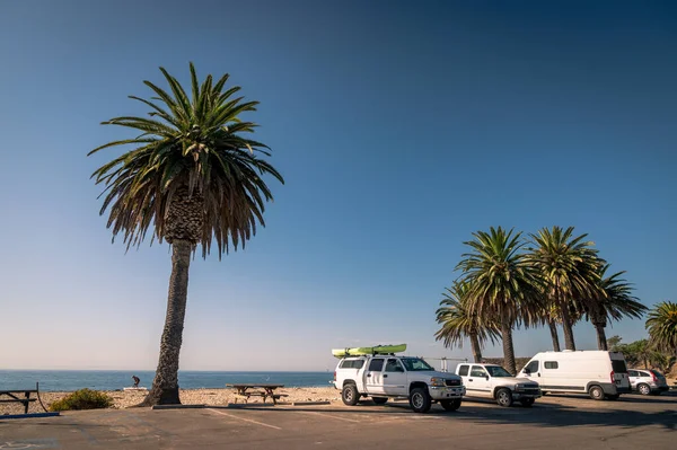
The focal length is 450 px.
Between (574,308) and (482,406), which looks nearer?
(482,406)

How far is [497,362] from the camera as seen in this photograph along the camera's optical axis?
1948 inches

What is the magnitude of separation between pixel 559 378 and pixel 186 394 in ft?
109

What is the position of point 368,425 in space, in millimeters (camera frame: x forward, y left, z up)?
(13688, -918, -6169)

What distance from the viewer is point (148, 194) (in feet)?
67.4

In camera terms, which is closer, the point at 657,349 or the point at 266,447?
the point at 266,447

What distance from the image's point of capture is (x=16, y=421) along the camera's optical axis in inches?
521

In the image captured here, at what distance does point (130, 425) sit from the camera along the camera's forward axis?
12.7 meters

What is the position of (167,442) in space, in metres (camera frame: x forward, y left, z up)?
(10.34, 3.96, -5.05)

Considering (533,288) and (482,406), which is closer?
(482,406)

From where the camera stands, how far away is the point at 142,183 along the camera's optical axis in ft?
65.1

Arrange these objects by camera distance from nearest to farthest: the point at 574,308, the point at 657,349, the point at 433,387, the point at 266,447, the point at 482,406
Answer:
the point at 266,447 < the point at 433,387 < the point at 482,406 < the point at 574,308 < the point at 657,349

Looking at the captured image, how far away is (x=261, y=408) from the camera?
1795cm

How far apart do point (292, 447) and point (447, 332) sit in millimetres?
36669

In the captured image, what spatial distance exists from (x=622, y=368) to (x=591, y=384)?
2.00 meters

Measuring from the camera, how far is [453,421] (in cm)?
1492

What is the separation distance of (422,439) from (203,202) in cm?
1378

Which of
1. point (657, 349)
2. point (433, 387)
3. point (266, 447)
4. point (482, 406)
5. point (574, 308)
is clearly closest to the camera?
point (266, 447)

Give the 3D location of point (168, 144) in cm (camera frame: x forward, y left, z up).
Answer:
(1989, 758, 358)

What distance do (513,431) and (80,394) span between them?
18.6 metres

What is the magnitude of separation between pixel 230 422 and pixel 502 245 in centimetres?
2644

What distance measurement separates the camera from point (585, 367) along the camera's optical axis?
1010 inches

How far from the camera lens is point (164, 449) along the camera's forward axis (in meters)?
9.53
